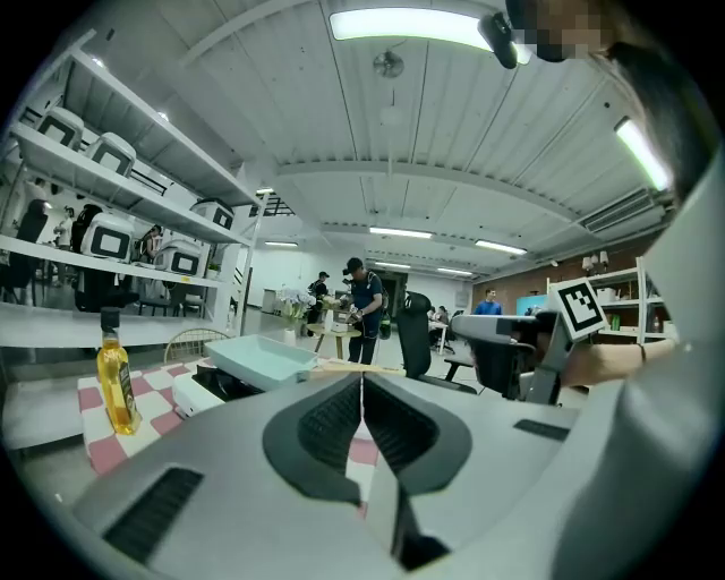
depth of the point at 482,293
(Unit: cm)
463.8 cm
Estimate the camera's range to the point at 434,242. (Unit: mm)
4088 mm
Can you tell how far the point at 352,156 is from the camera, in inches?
77.2 in
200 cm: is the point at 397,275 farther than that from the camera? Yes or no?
yes
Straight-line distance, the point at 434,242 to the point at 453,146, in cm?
274.0 cm
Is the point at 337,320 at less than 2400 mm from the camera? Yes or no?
yes
